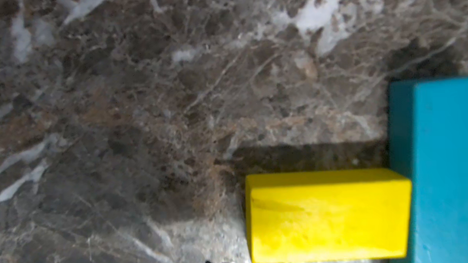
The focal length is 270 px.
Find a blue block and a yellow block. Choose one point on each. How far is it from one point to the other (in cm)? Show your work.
Blue block: at (440, 111), depth ~ 9.4 cm
Yellow block: at (334, 215), depth ~ 10.0 cm
Difference across the image ~ 5.0 cm
Depth difference = 10.0 - 9.4 = 0.6 cm
Total distance = sqrt(difference across the image**2 + depth difference**2) = sqrt(5.0**2 + 0.6**2) = 5.0 cm
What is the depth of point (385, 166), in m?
0.11
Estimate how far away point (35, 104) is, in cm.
10.8
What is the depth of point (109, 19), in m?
0.10
